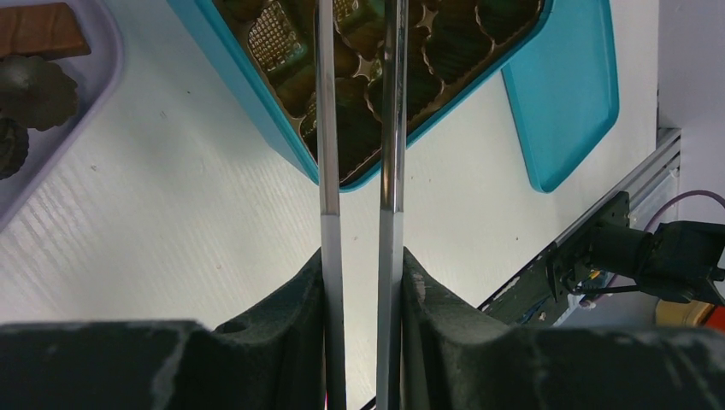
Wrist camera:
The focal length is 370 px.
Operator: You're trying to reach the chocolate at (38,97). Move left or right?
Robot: left
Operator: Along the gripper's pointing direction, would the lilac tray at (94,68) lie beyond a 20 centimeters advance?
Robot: nope
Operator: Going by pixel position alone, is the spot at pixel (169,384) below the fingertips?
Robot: yep
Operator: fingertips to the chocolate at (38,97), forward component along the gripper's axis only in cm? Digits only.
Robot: 5.5
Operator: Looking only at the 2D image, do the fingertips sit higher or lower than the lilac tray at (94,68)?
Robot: lower
